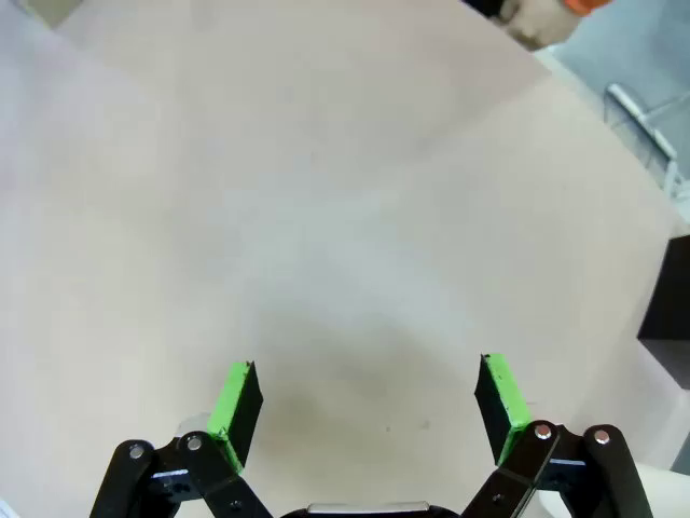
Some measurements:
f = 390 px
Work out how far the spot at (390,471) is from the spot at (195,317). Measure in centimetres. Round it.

Around 17 cm, point to point.

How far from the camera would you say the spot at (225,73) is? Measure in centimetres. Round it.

Looks like 26 cm.

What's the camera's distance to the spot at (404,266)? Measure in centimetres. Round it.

26 cm.

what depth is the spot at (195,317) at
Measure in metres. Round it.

0.24 m from the camera.

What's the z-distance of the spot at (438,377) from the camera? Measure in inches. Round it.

It's 10 in away.

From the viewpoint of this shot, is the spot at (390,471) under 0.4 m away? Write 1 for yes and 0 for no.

1

